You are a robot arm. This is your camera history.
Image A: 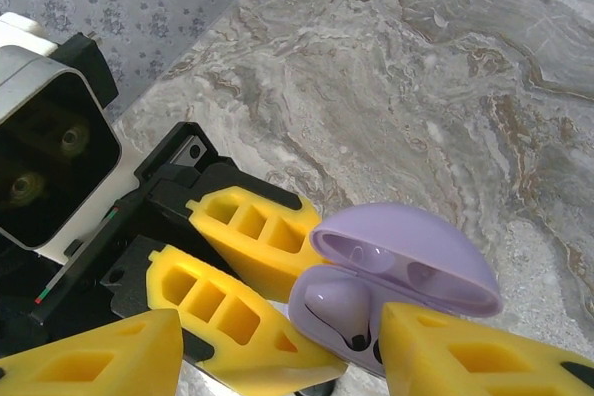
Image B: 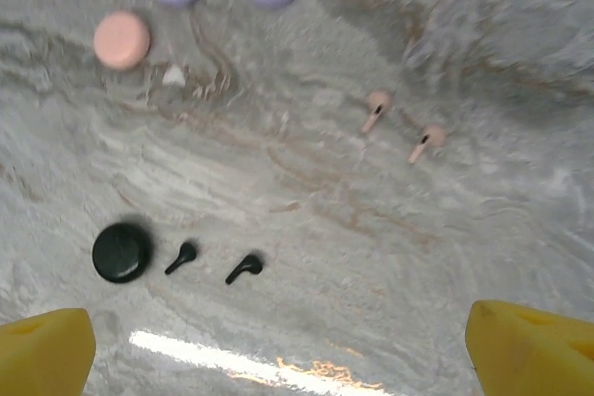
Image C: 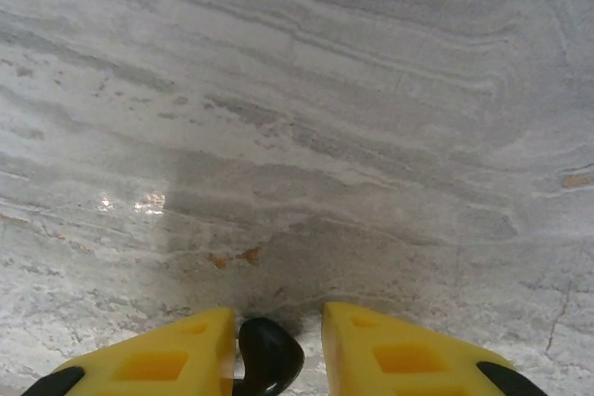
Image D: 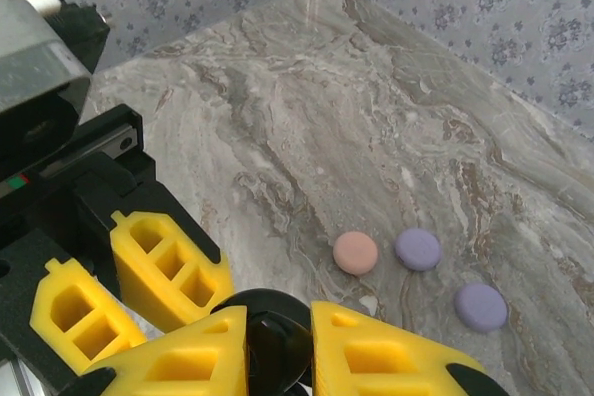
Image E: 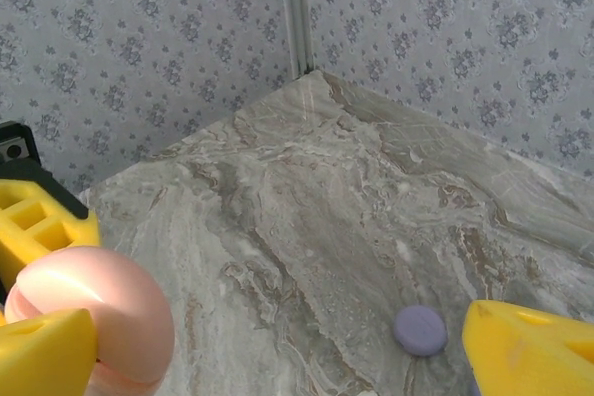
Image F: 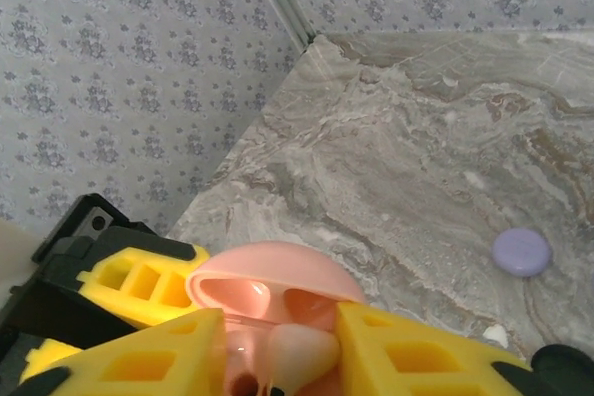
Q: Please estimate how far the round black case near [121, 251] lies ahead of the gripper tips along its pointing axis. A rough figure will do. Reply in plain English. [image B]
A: The round black case near [121, 251] is 18 centimetres ahead.
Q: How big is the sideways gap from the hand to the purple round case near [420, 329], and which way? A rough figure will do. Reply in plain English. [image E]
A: Just about 14 centimetres right.
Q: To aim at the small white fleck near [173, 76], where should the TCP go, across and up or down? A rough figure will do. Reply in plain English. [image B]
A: The move is 9 centimetres left and 1 centimetre up.
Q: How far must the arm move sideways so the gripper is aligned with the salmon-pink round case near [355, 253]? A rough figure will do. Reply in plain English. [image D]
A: 9 centimetres right, approximately.
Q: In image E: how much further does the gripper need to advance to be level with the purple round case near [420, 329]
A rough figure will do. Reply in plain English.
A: I'd say 21 centimetres.
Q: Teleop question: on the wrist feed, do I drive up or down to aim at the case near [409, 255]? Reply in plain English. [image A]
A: Up in the wrist-cam view.
